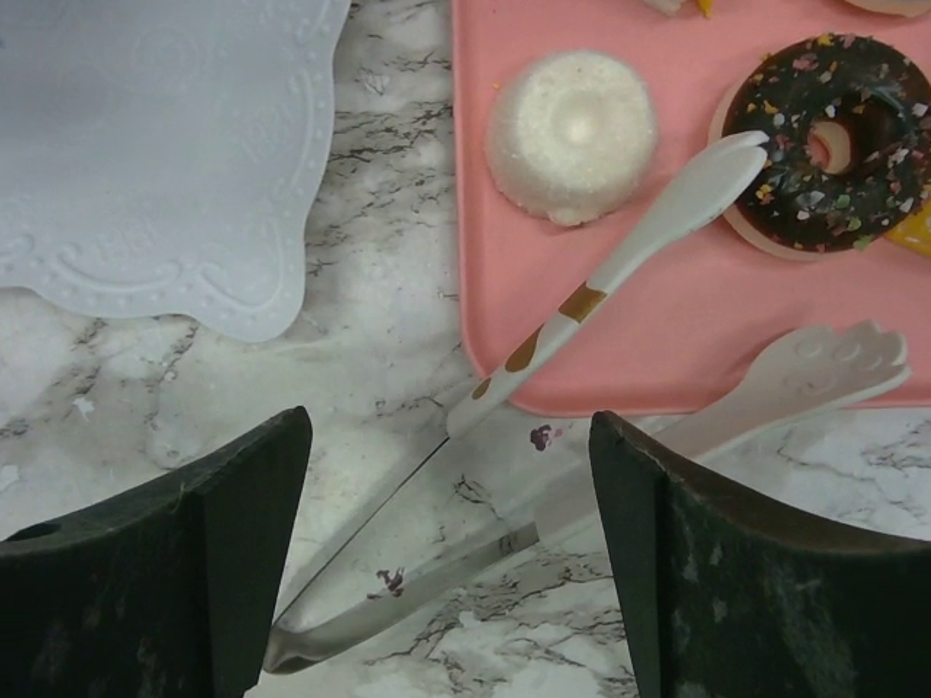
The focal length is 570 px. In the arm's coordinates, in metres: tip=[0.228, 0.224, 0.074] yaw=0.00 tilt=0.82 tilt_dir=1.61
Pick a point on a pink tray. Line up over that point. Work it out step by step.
Pink tray: at (677, 338)
Going straight down, the gripper lands at: (457, 406)
Error right in the picture ≈ 0.078 m
Error up in the picture ≈ 0.021 m
Picture right, in the arm's axes = (cos(yaw), sin(yaw)) = (cos(0.00), sin(0.00)) = (1.000, 0.000)
Picture up, in the arm's axes = (-sin(yaw), cos(yaw)) = (0.000, 1.000)
Move = error right × picture right + error up × picture up = 0.078 × (1.000, 0.000) + 0.021 × (0.000, 1.000) = (0.078, 0.021) m
Target = tip + move = (0.228, 0.224) + (0.078, 0.021) = (0.306, 0.245) m
Distance to move = √(0.078² + 0.021²) = 0.081 m
Lined up to begin with (within 0.02 m)? 0.081 ≥ 0.02, so no
